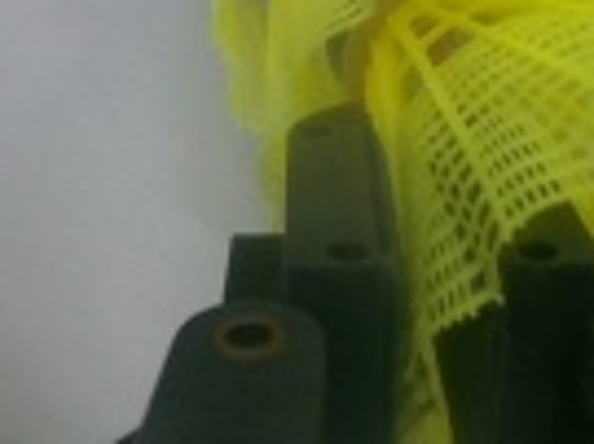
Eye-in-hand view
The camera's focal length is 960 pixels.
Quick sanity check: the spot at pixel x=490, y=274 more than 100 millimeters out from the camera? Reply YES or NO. NO
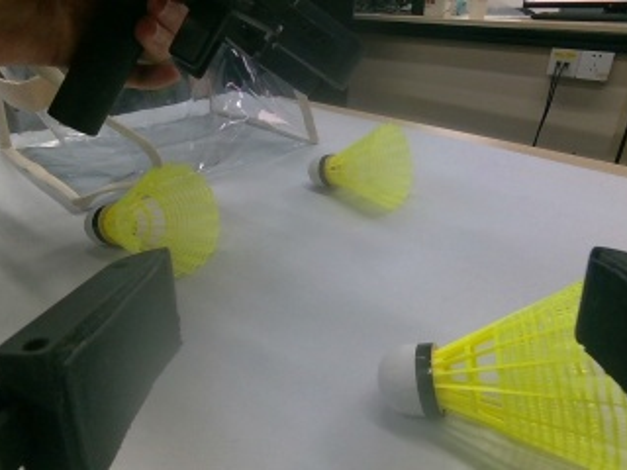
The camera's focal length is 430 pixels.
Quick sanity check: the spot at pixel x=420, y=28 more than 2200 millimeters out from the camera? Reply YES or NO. NO
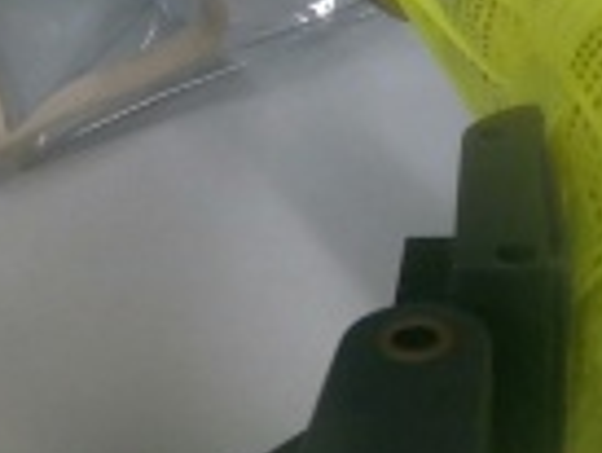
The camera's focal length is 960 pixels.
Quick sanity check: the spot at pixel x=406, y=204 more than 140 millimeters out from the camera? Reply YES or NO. YES
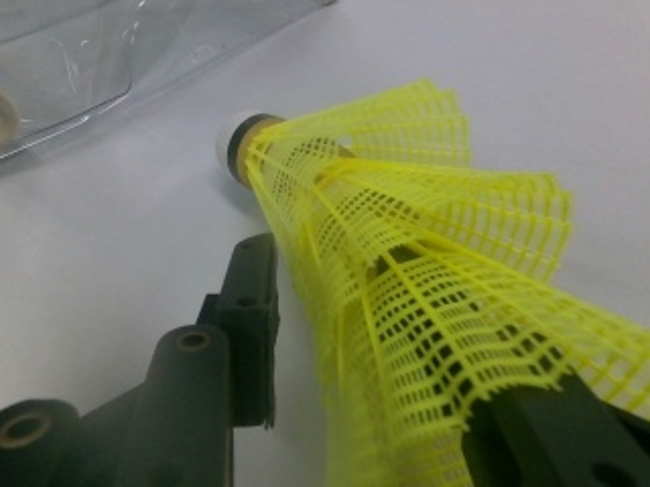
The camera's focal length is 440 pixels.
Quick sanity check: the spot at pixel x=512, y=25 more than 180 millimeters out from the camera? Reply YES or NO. YES
